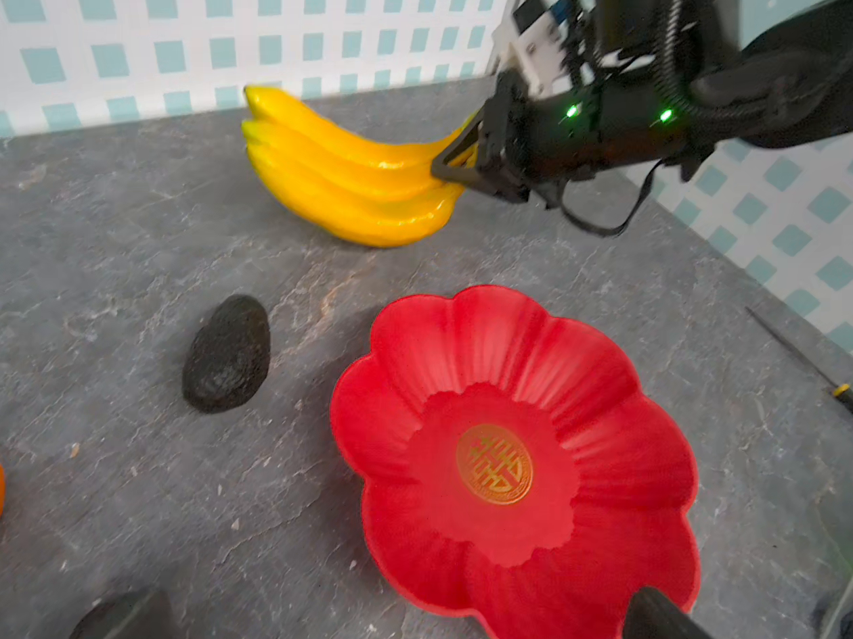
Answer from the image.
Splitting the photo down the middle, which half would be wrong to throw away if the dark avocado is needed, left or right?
Left
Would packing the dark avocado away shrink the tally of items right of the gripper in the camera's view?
No
